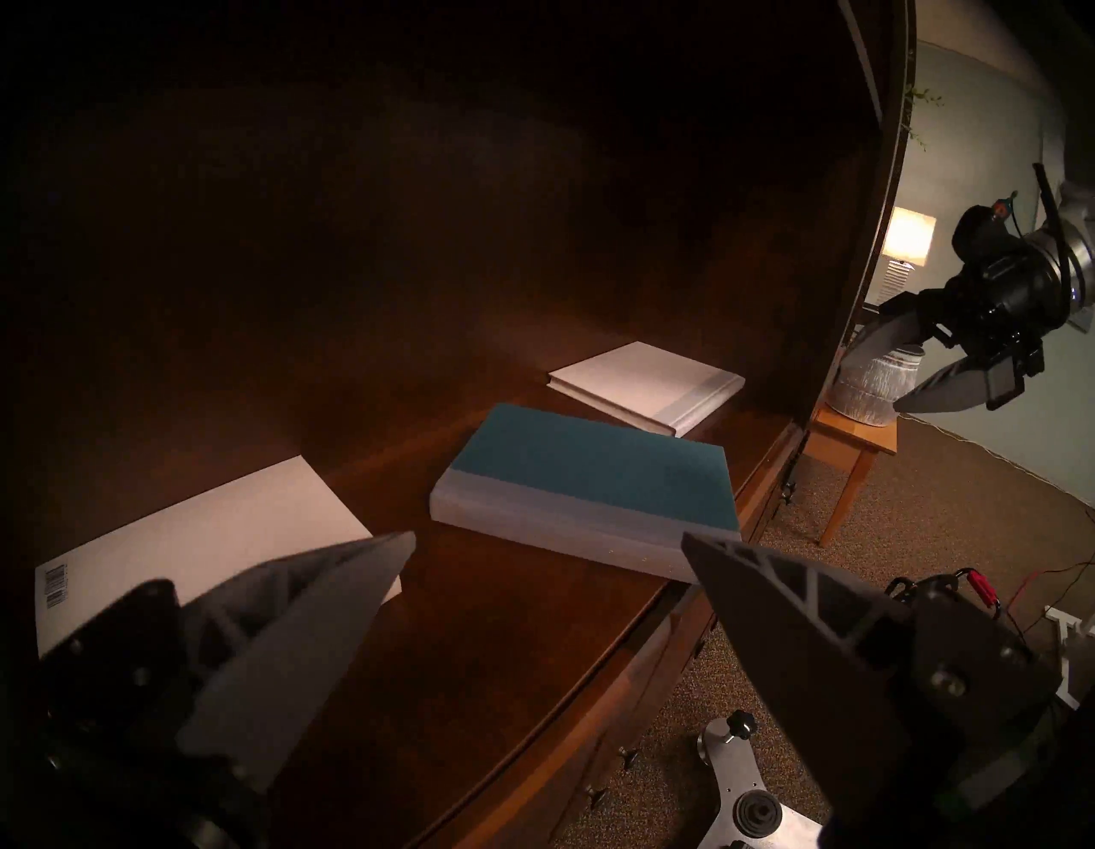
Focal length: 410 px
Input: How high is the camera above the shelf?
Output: 25cm
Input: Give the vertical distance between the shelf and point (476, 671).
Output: 0cm
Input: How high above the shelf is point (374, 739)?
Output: 0cm
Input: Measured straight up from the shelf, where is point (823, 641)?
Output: 19cm
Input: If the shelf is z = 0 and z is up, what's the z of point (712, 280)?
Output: 15cm
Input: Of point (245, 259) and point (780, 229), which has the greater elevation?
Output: point (780, 229)
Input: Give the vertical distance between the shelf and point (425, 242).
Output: 19cm
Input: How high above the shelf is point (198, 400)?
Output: 10cm
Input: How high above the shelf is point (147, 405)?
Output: 11cm
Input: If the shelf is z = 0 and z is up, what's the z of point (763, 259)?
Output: 19cm
